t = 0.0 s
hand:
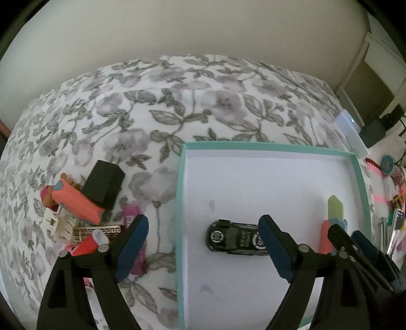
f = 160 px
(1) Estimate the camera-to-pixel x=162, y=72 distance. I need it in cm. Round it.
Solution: About 27 cm.
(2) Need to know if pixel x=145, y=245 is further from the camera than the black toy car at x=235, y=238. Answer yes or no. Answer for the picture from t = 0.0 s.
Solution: Yes.
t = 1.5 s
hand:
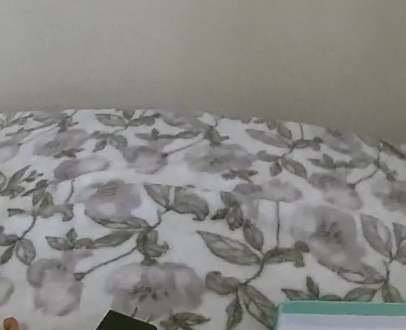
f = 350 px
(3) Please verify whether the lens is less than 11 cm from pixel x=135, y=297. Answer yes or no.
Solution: No.
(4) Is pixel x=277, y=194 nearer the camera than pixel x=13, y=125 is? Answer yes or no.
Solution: Yes.
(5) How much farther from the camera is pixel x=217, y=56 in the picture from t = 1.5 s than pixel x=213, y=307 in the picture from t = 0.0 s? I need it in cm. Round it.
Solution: 35 cm.
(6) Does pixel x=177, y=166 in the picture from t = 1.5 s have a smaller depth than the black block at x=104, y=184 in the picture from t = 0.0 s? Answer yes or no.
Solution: No.
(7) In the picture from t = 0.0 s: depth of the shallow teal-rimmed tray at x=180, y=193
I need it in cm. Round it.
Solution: About 15 cm.
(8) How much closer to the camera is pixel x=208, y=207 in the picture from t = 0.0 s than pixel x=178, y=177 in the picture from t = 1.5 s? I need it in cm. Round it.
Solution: 21 cm.
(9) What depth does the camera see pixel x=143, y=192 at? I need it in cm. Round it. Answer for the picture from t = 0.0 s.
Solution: About 18 cm.
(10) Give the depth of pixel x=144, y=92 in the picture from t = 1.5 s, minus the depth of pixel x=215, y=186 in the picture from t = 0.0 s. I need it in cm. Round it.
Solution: 34 cm.
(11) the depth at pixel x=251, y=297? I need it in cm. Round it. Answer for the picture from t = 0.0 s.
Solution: About 13 cm.
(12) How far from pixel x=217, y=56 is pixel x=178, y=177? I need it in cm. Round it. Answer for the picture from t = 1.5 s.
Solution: About 20 cm.
